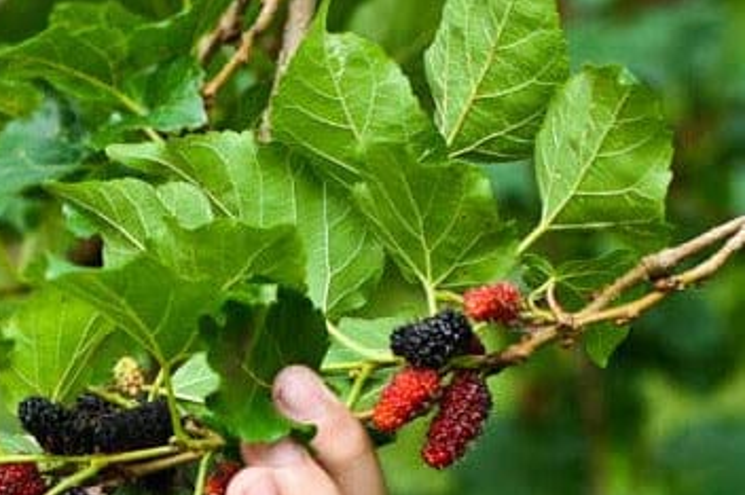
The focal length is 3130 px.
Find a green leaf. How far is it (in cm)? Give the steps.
Location: (274, 204)
Edge pixels: (117, 147), (379, 273)
Apparent span = √((379 − 117)² + (273 − 147)²) = 291 px
Actual span ≈ 6.7 cm
Depth = focal length × actual span / apparent span = 3130 × 6.7 / 291 = 72.1 cm
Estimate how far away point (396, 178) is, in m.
0.694
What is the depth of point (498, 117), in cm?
72.4
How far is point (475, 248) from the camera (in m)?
0.710
